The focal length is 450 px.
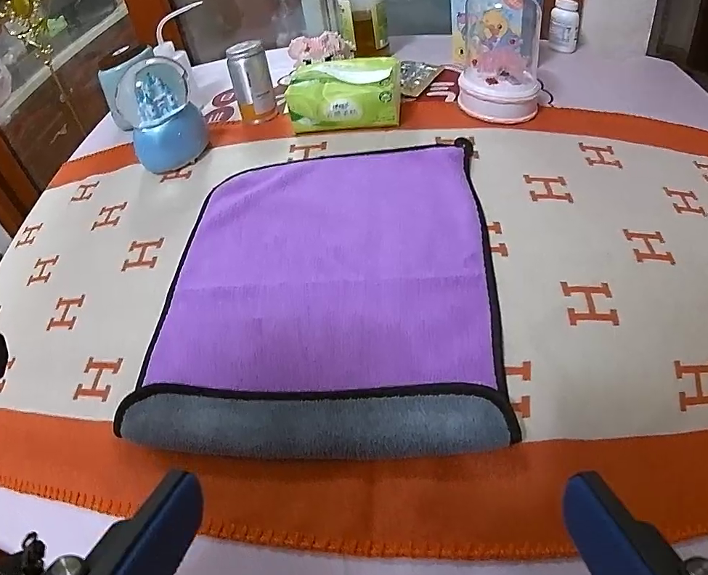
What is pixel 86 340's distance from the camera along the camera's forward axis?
1.294 feet

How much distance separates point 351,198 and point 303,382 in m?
0.20

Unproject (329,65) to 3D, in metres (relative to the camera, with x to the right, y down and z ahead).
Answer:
(-0.035, -0.289, 0.526)

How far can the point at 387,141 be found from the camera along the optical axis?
1.698 feet

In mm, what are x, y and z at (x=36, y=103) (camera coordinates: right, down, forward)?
(-980, -603, 1031)

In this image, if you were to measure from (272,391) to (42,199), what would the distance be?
0.59 meters

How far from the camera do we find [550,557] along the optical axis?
226mm

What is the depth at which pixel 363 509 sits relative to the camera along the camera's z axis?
0.27 metres

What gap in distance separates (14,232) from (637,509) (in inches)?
67.50

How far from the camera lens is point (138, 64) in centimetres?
46.3

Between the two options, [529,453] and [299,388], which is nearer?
[529,453]

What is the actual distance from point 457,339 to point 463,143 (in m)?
0.27

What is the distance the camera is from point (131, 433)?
304 millimetres

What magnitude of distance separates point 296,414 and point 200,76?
74.3 cm

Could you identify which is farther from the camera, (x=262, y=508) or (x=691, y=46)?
(x=691, y=46)

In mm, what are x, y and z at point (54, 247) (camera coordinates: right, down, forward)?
(-411, -69, 509)

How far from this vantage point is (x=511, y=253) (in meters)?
0.39

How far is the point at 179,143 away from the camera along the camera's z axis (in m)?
0.52

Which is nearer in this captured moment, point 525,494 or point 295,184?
point 525,494

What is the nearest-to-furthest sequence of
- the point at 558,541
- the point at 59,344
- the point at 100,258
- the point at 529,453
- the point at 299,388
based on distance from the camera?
1. the point at 558,541
2. the point at 529,453
3. the point at 299,388
4. the point at 59,344
5. the point at 100,258

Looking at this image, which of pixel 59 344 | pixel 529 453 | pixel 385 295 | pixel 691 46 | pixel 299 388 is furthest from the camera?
pixel 691 46

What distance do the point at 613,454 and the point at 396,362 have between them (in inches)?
6.97

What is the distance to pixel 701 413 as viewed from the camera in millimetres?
262
